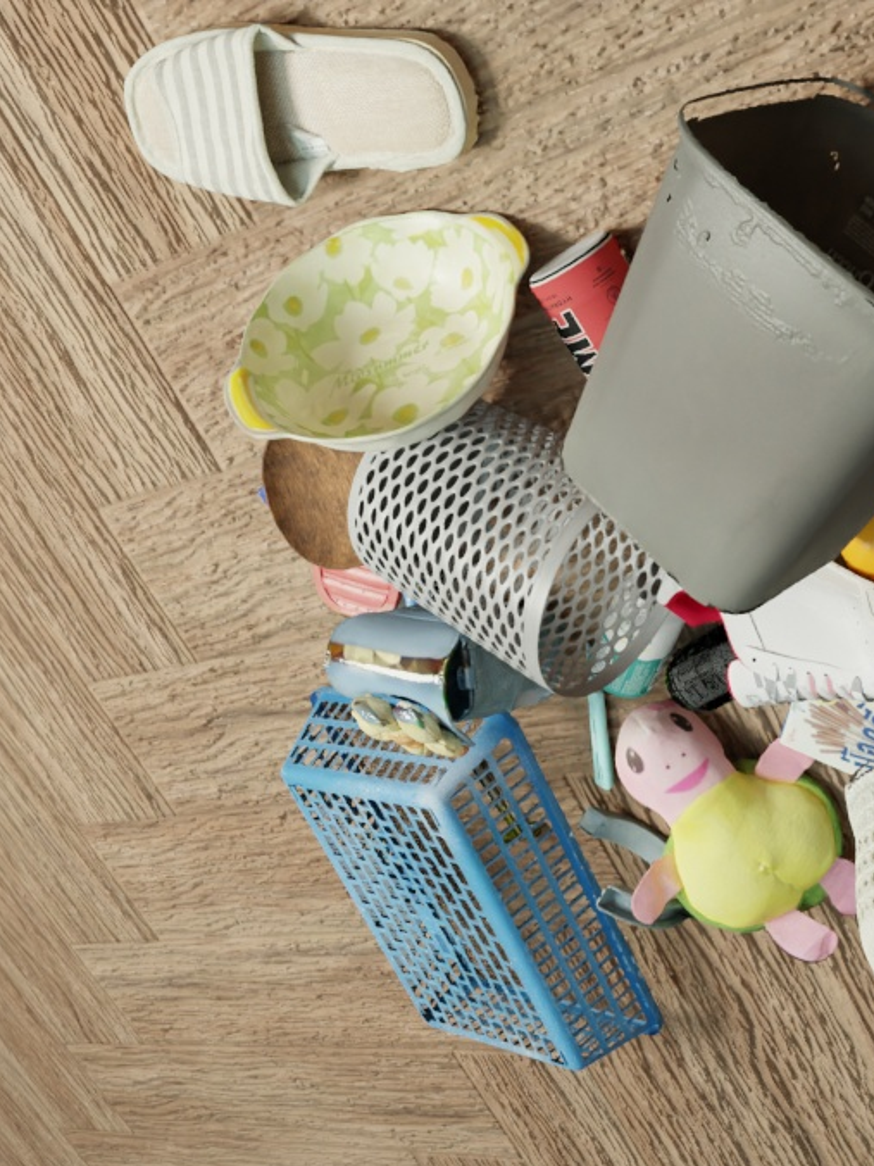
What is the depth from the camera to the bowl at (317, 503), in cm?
113.5
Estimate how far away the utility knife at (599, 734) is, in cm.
125.7
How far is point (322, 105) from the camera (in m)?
1.00
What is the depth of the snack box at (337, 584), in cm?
124.5
